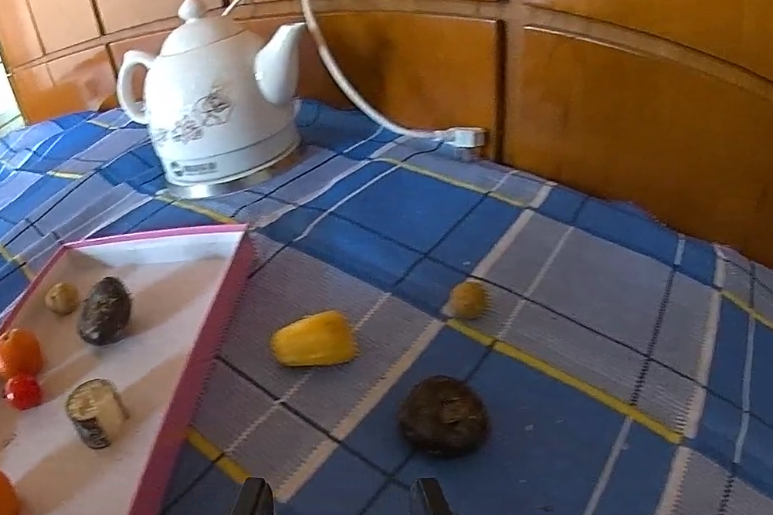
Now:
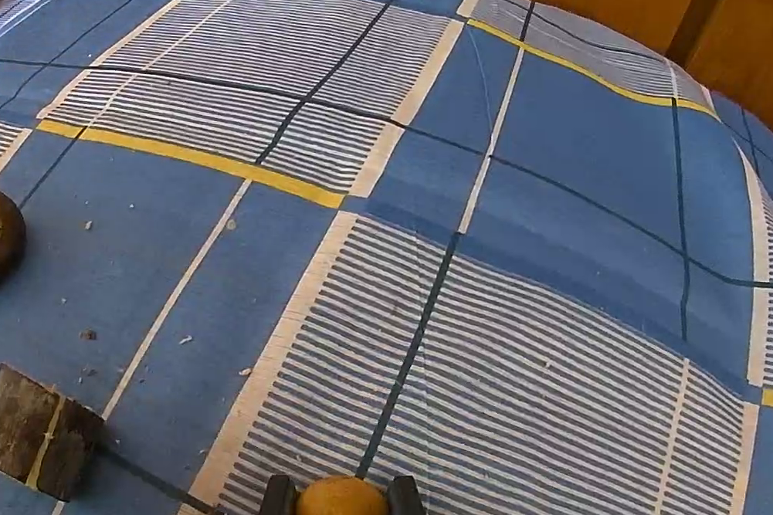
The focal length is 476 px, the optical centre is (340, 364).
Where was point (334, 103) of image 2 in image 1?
[664, 363]
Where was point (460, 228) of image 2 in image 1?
[735, 460]
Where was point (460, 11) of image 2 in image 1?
[716, 280]
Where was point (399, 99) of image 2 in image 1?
[698, 364]
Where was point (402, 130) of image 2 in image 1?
[704, 391]
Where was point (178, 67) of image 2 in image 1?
[553, 303]
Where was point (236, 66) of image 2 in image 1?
[594, 314]
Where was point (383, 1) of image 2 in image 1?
[670, 265]
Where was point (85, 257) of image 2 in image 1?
[532, 452]
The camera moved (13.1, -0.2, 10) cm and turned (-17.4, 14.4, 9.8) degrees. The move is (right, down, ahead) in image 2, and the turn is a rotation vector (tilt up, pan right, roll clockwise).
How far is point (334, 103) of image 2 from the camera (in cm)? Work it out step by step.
Same point in image 1: (664, 363)
Lens distortion: too large to triangulate
Estimated depth ~ 17.7 cm
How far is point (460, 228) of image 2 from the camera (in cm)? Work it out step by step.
Same point in image 1: (735, 460)
Lens distortion: too large to triangulate
Estimated depth ~ 15.4 cm
